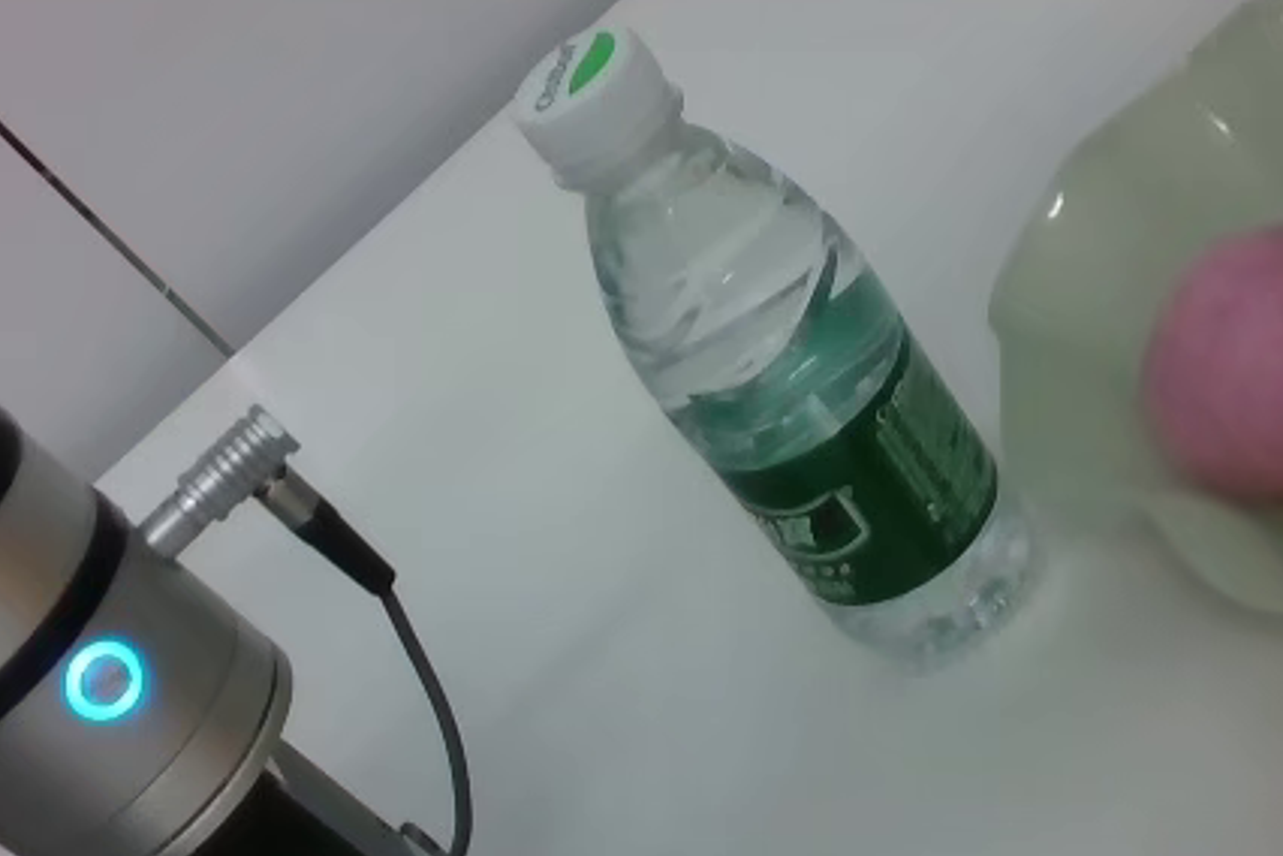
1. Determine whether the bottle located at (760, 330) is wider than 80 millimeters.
No
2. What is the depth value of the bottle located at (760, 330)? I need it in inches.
I'd say 15.9 inches.
